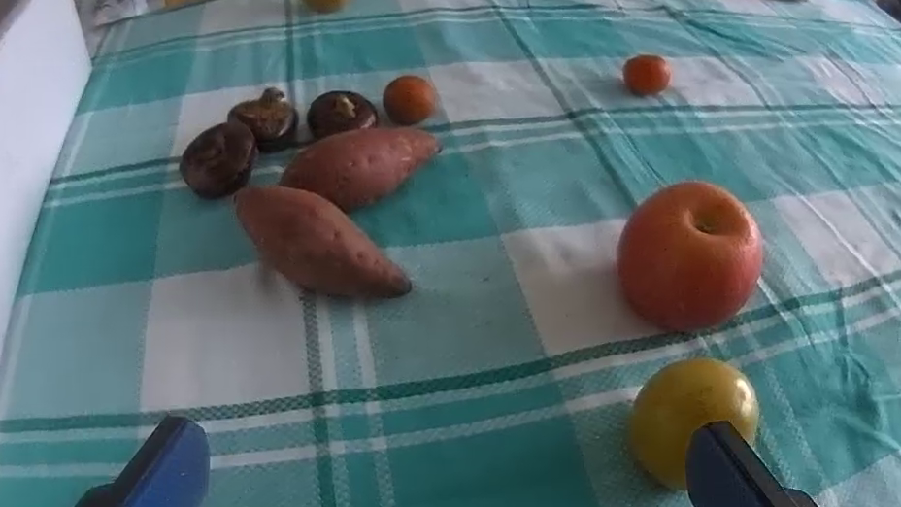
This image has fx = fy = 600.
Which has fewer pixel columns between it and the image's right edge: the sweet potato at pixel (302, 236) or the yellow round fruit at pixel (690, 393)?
The yellow round fruit
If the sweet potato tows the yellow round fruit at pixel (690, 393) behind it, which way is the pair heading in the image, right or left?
Left
